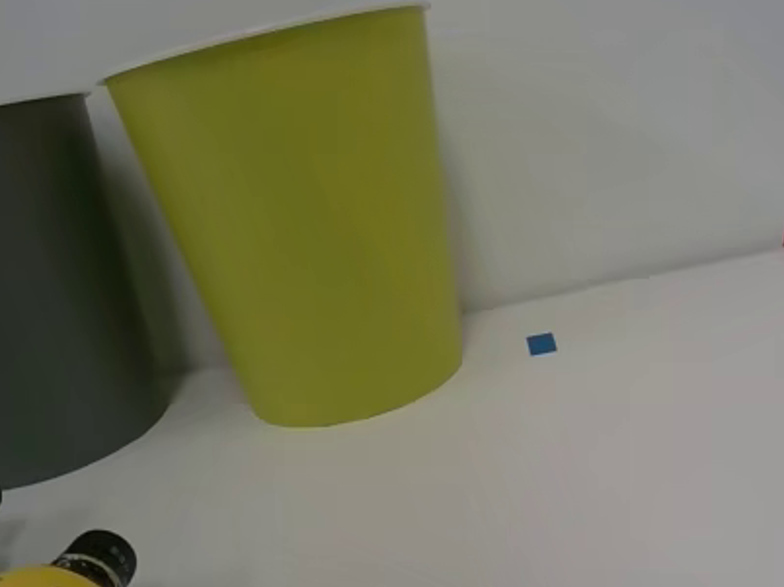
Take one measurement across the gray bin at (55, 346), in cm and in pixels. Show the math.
Real size ~ 24.3 cm
Edge pixels: (64, 96), (64, 472)
Size in the image = 472 - 96 = 376 px
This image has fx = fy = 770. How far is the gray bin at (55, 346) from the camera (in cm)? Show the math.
Distance from the camera = focal length * real size / size in the image = 770 * 24.3 / 376 = 49.8 cm
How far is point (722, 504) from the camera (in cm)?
33.1
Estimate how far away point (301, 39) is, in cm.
38.9
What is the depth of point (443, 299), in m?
0.513
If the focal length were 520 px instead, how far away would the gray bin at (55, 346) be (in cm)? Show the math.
Distance from the camera = focal length * real size / size in the image = 520 * 24.3 / 376 = 33.6 cm
